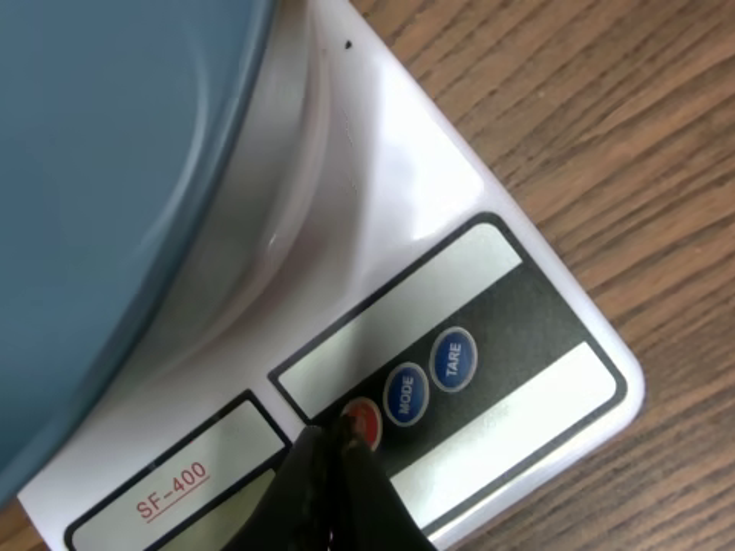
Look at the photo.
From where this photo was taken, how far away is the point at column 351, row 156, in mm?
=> Somewhere near 121 mm.
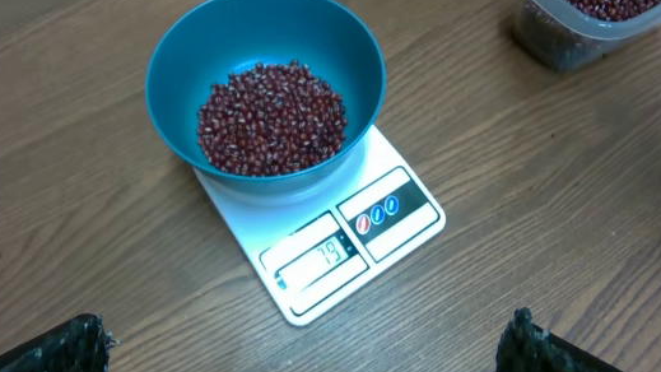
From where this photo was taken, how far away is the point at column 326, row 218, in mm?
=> Somewhere near 332 mm.
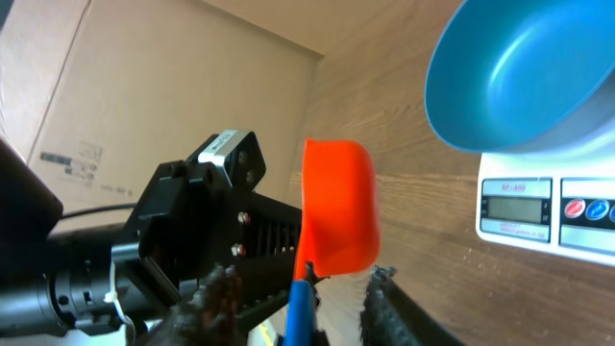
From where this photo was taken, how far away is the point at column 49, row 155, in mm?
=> Somewhere near 789 mm.
